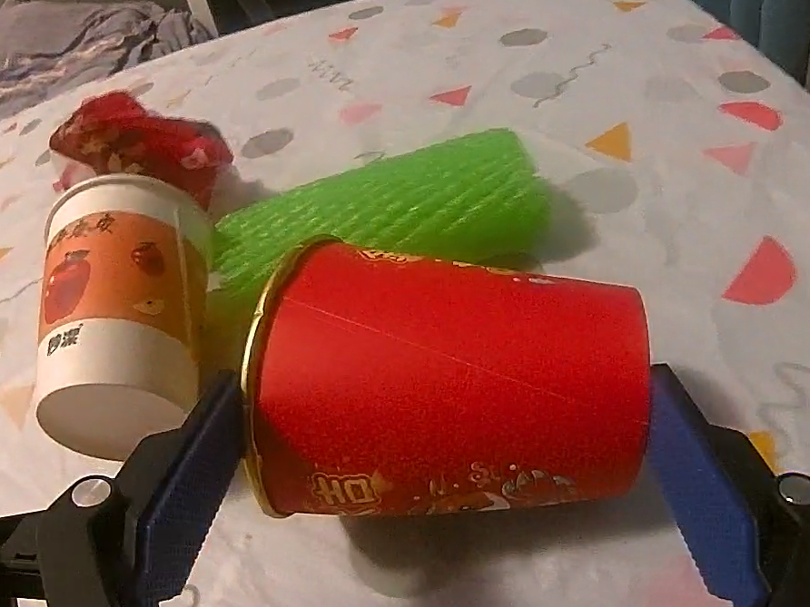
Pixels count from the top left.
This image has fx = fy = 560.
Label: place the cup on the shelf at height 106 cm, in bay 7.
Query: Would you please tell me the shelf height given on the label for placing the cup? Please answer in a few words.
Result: 106 cm
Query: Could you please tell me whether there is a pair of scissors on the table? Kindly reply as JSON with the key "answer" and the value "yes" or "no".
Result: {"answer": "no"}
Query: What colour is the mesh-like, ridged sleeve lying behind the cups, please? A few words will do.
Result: Bright green
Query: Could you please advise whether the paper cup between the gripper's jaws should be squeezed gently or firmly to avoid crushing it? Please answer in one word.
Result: Gently
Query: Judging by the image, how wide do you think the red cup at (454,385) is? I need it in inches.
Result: Approx. 2.2in.
